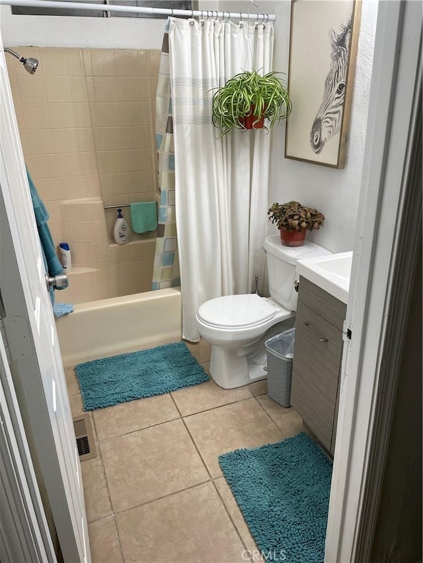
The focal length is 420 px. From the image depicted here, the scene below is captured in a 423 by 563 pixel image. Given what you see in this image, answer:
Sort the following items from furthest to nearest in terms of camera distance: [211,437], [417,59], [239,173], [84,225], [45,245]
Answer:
[84,225], [239,173], [211,437], [45,245], [417,59]

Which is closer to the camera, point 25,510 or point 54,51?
point 25,510

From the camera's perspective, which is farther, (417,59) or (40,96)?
(40,96)

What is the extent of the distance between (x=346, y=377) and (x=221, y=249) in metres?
1.67

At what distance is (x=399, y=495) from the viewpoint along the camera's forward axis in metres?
1.12

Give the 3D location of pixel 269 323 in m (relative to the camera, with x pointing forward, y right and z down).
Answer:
(2.23, 0.31, 0.22)

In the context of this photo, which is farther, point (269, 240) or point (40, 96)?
point (40, 96)

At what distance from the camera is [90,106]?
290cm

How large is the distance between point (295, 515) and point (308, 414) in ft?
1.38

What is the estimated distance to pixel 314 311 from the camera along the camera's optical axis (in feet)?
5.72

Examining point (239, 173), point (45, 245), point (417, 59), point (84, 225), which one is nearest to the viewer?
point (417, 59)

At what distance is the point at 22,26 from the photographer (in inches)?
104

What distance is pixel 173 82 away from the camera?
224 centimetres

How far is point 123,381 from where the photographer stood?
241cm

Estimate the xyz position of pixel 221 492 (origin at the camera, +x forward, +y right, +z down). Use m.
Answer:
(1.73, 0.04, 0.86)

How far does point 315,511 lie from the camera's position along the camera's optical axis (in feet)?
5.32

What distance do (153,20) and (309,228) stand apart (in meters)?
1.86

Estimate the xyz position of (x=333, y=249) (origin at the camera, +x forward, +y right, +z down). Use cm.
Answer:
(220, 63, -17)

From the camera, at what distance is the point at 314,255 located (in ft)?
7.04

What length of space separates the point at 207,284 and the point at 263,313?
583mm

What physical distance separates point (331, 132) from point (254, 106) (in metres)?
0.44

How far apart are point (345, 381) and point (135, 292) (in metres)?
2.46

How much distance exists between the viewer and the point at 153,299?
264 cm
